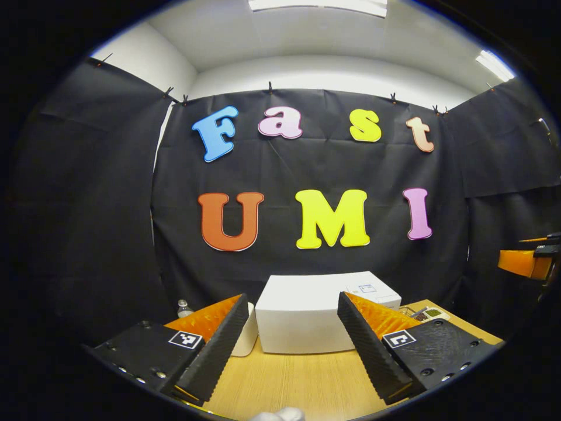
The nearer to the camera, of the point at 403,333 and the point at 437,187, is the point at 403,333.
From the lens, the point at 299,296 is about 46 centimeters away.
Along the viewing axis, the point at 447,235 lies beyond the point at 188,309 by 25 centimeters.
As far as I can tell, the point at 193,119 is 85 centimeters from the camera.
